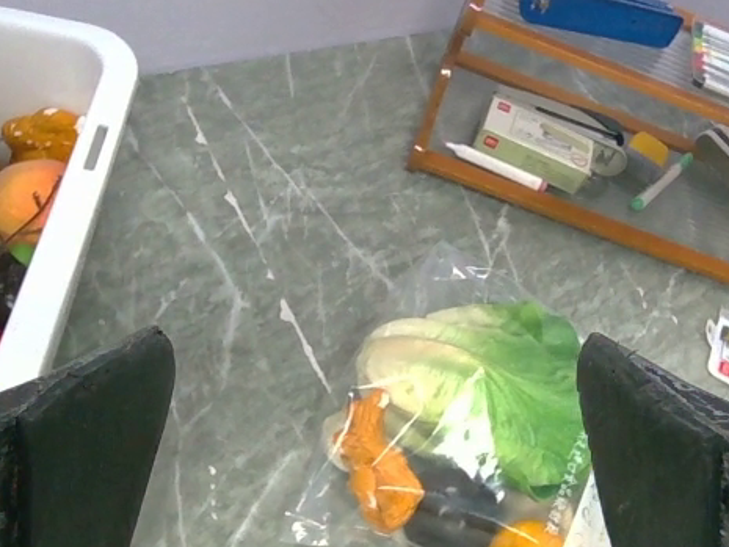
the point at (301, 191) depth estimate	61.8 centimeters.
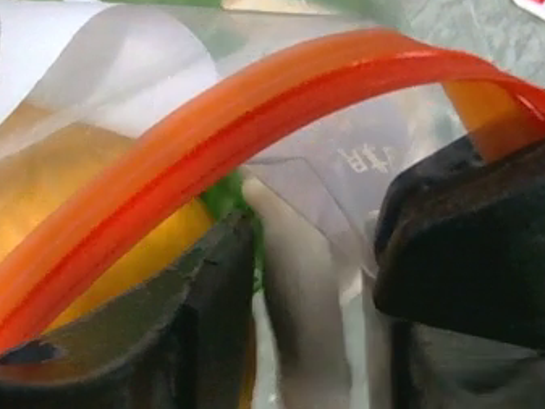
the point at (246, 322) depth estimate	13.3 centimeters.
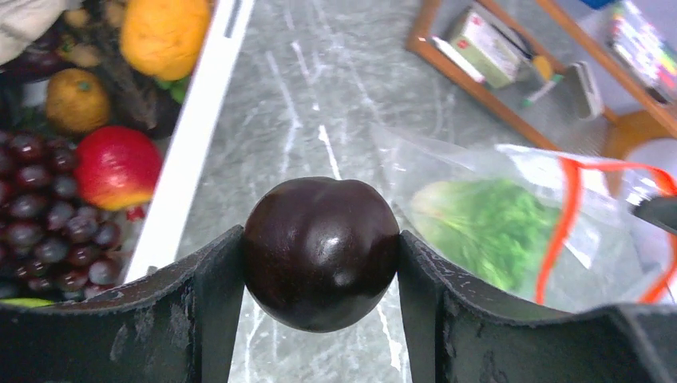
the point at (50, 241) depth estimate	24.7 centimeters.
